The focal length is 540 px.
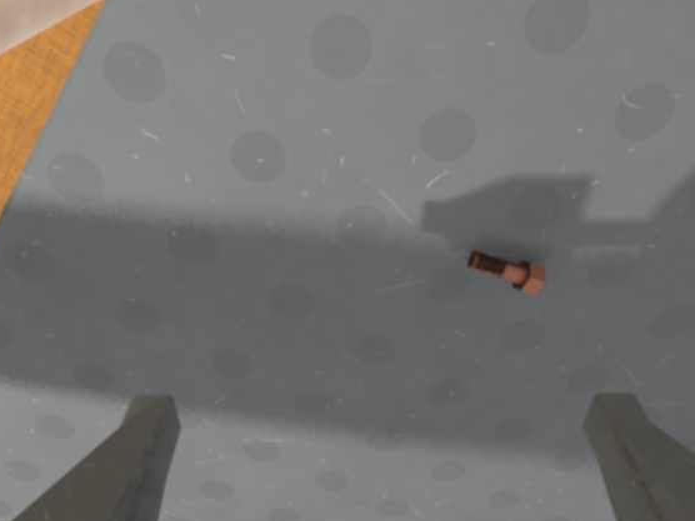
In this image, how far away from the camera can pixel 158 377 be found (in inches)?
10.61

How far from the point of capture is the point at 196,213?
0.708ft

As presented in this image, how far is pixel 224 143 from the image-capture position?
0.653 ft

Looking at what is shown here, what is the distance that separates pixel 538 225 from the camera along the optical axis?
0.223 metres

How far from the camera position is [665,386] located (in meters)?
0.281

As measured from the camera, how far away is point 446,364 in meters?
0.268

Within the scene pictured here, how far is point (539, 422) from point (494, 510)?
88mm

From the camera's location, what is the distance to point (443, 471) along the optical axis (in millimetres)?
320

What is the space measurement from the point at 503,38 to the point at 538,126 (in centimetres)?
3.5

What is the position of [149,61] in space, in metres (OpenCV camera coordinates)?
(-0.066, -0.066, 0.182)

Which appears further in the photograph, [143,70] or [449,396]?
[449,396]

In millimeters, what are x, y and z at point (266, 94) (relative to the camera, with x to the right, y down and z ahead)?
(-28, -58, 189)

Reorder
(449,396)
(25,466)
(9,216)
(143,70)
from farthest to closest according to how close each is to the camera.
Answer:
(25,466), (449,396), (9,216), (143,70)

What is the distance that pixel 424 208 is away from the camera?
217 mm

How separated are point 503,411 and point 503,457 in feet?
0.137

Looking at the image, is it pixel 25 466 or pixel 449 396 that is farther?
pixel 25 466

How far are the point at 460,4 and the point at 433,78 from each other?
0.024 metres

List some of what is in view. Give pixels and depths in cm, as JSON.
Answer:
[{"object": "bolt", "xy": [509, 270], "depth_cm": 22.4}]
